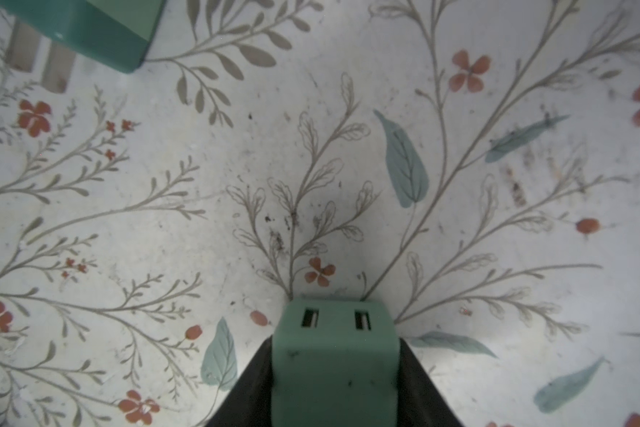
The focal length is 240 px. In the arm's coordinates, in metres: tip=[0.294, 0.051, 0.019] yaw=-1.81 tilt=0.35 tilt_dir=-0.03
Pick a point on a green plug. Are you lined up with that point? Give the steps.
Green plug: at (334, 378)
Going straight down, the gripper lands at: (332, 352)
Error right in the image: about 0.002 m
Error up in the image: about 0.005 m (as if seen from straight overhead; perspective puts the point's pixel below the landing spot)
Image right, in the arm's axes = (cos(yaw), sin(yaw)) = (cos(-1.81), sin(-1.81)) = (-0.237, -0.972)
Image up, in the arm's axes = (-sin(yaw), cos(yaw)) = (0.972, -0.237)
Move = error right * image right + error up * image up = 0.002 * (-0.237, -0.972) + 0.005 * (0.972, -0.237) = (0.004, -0.003) m
Goal = tip + move = (0.294, 0.051) + (0.004, -0.003) = (0.298, 0.048) m
Length of the move = sqrt(0.004^2 + (-0.003)^2) = 0.005 m
Lined up (within 0.02 m)? 0.005 < 0.02, so yes
